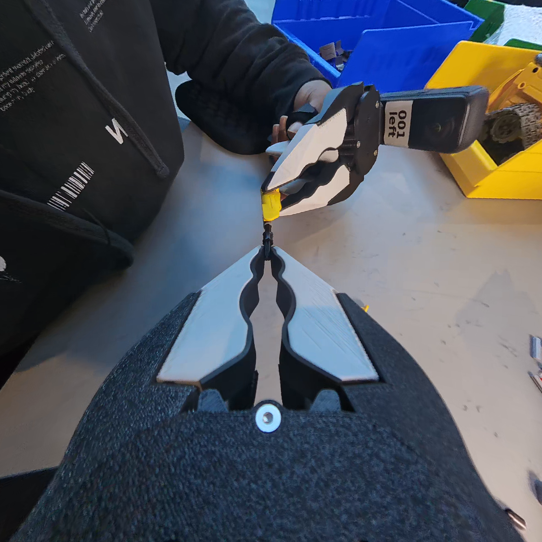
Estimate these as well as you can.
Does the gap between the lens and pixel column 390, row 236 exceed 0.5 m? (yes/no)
no
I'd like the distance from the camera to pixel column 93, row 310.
It's roughly 0.197 m from the lens.
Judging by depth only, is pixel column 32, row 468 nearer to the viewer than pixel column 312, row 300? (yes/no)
no
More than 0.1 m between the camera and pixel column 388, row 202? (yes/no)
yes
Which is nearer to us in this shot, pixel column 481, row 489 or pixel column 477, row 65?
Closer: pixel column 481, row 489
